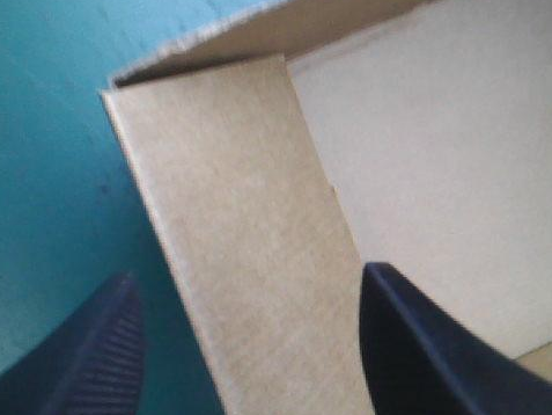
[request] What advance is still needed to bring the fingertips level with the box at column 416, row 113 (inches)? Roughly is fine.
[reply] 7 inches more.
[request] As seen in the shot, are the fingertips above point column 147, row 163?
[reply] No.
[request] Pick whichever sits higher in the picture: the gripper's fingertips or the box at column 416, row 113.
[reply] The box at column 416, row 113 is higher in the picture.
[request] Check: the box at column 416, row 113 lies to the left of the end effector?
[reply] no
